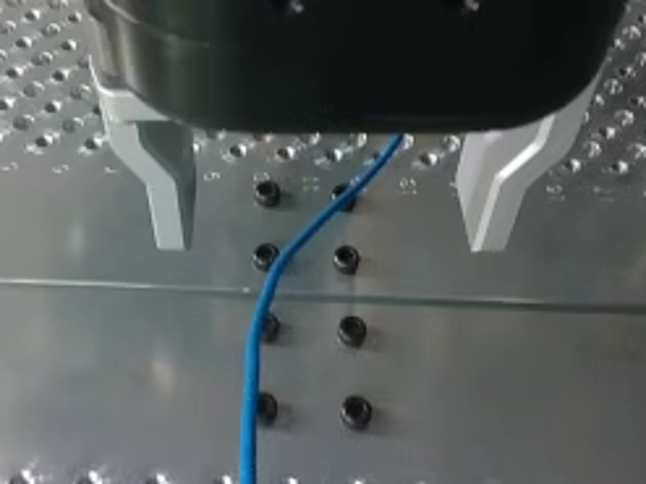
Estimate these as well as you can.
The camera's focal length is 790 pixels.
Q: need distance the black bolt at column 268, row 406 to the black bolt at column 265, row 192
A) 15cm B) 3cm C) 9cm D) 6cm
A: C
